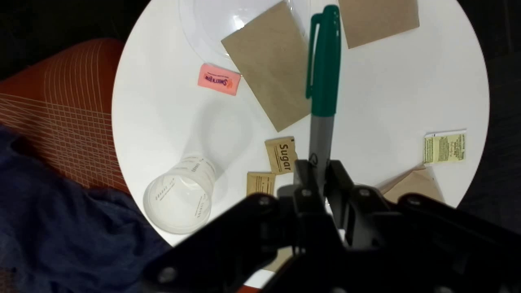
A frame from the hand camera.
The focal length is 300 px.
Query: Give me the width of the yellow packet located at <445, 147>, please. Reply in plain English.
Result: It's about 65 mm across.
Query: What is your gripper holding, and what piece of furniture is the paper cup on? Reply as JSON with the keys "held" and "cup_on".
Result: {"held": "green and grey marker", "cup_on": "white table"}
Query: How far is the yellow packet located at <445, 147> from where the picture was taken? Reply in plain English.
Result: Maybe 479 mm.
Query: So how far away from us is the green pen located at <327, 60> in this picture? Reply in plain English.
Result: 139 mm, roughly.
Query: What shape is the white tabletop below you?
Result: Round
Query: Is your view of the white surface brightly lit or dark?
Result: Brightly lit
